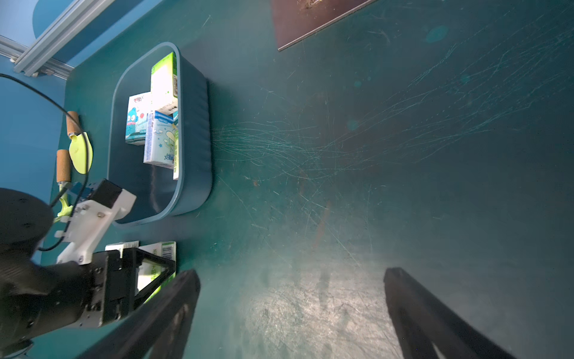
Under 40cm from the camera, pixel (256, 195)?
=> Yes.
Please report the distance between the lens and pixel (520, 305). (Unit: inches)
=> It's roughly 6.2in from the lens.
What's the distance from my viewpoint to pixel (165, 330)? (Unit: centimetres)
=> 7.6cm, roughly.
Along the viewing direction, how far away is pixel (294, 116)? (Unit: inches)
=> The camera is 10.5in from pixel (294, 116).
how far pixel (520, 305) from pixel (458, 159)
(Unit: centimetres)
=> About 11.5cm.
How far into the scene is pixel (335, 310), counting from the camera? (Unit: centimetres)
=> I'd estimate 21.0cm.
